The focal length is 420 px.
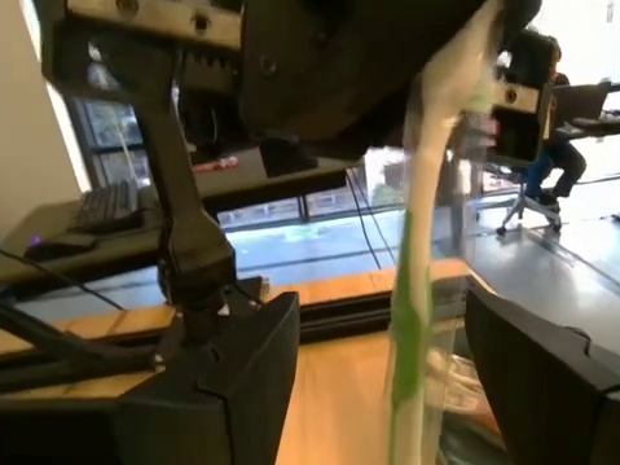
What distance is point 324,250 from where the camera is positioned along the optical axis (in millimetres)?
3047

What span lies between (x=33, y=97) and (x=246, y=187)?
287.9 centimetres

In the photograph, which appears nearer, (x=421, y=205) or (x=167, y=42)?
(x=421, y=205)

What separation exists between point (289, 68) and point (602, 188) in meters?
4.084

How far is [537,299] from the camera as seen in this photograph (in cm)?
206.2

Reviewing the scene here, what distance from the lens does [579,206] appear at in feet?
10.037

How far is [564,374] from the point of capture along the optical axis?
61mm

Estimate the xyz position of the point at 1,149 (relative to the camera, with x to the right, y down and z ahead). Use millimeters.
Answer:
(-2123, -573, 3087)

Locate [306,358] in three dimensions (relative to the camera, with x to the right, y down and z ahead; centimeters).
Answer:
(-0.3, 15.4, 51.7)

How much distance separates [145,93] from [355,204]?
3.672 meters

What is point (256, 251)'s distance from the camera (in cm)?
321.1

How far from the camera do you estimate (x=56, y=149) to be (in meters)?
3.138

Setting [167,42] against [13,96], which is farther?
[13,96]

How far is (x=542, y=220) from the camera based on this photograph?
3018mm

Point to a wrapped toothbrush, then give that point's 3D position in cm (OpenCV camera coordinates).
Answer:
(426, 233), at (2.6, 0.0, 9.2)

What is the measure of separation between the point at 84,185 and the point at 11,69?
0.863 m

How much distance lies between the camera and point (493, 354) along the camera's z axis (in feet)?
0.281

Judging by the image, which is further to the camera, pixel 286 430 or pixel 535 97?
pixel 286 430
